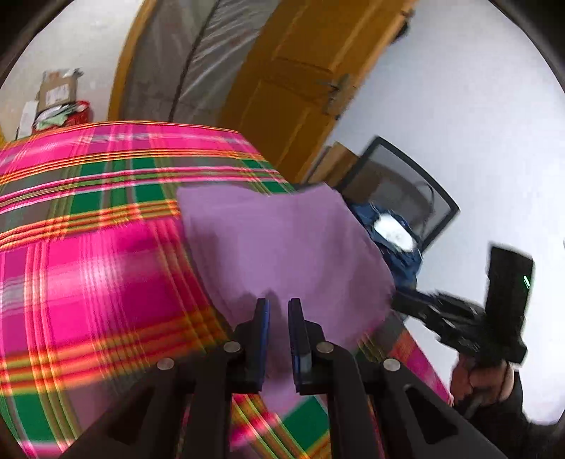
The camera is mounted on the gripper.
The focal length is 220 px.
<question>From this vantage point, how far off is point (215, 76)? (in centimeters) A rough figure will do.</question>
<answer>105</answer>
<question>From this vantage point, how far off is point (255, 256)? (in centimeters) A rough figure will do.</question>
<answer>17</answer>
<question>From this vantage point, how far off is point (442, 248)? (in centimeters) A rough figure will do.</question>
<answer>69</answer>
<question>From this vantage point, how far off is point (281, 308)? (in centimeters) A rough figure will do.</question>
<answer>16</answer>
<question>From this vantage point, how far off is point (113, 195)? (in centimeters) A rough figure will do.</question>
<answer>17</answer>
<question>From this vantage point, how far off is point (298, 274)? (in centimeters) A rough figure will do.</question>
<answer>18</answer>
